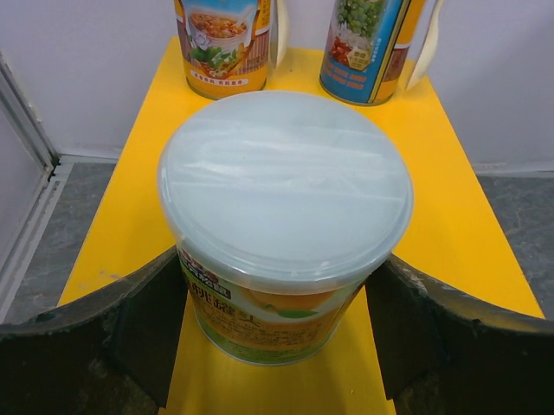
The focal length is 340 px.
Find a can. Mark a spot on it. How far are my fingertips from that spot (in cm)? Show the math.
Where the fingertips would meet: at (276, 250), depth ≈ 14.9 cm
Can: at (372, 32), depth ≈ 22.5 cm
Forward = object depth - fingertip depth = 22.5 - 14.9 = 7.6 cm
Right of the fingertips ≈ 6.3 cm
Down from the fingertips ≈ -13.7 cm
Distance = √(forward² + right² + down²) = √(7.6² + 6.3² + (-13.7)²) = 16.9 cm
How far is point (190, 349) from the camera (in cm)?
14.4
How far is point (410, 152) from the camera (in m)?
0.241
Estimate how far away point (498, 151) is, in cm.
73.0
